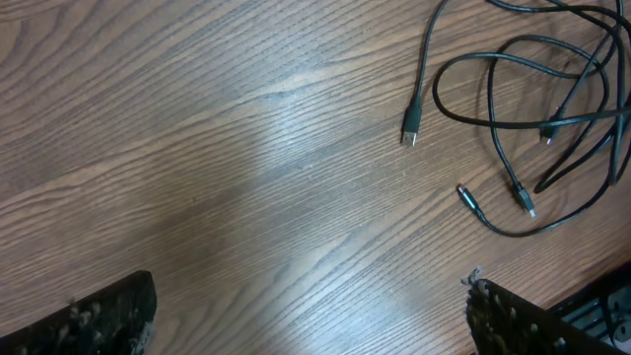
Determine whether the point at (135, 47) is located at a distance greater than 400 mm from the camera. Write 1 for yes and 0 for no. 0
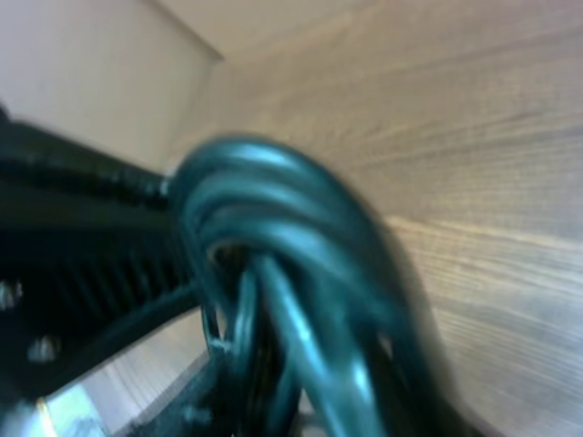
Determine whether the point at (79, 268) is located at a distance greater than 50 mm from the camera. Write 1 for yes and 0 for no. 1
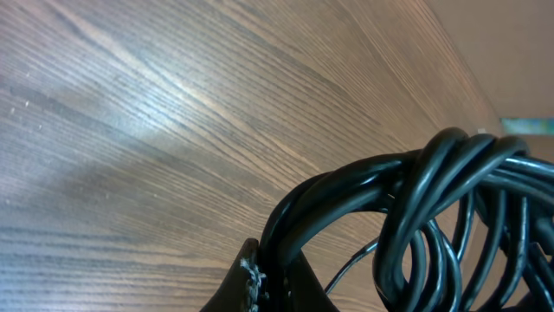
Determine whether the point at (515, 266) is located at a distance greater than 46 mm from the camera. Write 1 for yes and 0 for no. 1
